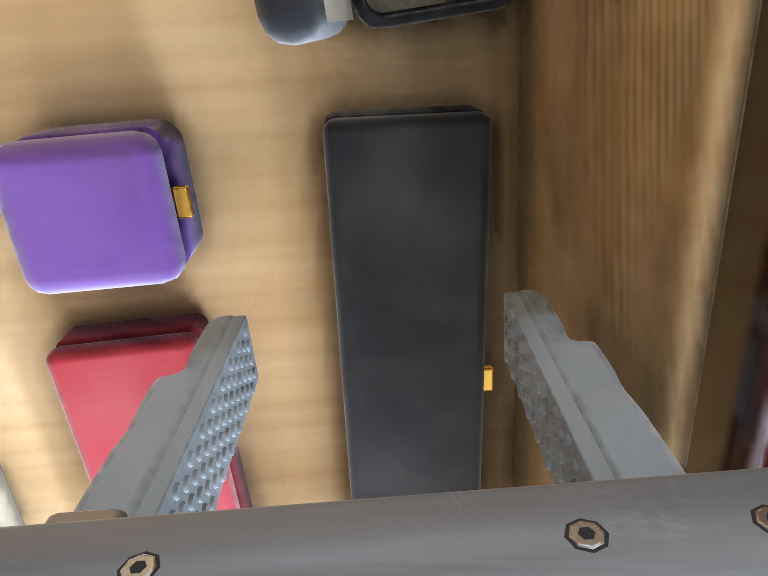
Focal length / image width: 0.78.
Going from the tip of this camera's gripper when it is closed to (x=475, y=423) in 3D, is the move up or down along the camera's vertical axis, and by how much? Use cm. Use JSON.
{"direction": "down", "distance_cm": 3.8}

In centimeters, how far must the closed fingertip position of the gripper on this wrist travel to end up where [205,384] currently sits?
5.1

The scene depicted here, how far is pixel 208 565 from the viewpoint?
0.222 feet

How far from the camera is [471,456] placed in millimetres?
230

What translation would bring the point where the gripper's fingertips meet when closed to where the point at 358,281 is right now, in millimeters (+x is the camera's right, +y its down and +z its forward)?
(-7, -15, 36)

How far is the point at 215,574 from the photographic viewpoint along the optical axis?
6.6 centimetres

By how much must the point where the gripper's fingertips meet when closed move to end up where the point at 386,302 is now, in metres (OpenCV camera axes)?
(0.003, -0.008, 0.039)

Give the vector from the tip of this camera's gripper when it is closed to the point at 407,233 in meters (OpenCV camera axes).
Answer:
(0.009, -0.030, 0.030)

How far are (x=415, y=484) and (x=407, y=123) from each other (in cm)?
13.7

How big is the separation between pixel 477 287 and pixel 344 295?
45 mm

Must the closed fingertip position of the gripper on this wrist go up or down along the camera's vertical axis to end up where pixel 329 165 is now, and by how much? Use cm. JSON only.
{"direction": "up", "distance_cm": 5.0}

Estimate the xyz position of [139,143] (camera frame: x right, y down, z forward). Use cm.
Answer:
(-6.8, -4.0, 16.6)

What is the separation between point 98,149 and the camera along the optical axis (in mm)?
165

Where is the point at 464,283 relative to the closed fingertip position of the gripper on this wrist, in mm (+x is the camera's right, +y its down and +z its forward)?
(29, -14, 38)

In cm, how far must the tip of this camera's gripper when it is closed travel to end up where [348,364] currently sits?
5.1

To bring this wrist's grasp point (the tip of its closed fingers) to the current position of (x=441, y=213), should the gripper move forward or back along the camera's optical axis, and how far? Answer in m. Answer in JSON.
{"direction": "forward", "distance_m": 0.028}

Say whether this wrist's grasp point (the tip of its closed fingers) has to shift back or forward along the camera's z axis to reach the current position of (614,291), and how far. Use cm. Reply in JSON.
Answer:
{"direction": "back", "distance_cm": 2.5}

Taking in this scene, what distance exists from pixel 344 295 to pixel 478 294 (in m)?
0.045

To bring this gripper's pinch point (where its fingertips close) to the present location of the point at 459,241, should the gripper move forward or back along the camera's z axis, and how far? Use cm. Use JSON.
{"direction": "forward", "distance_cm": 3.2}

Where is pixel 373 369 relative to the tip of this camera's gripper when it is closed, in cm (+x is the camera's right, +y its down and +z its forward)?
(-0.2, 1.6, 4.9)
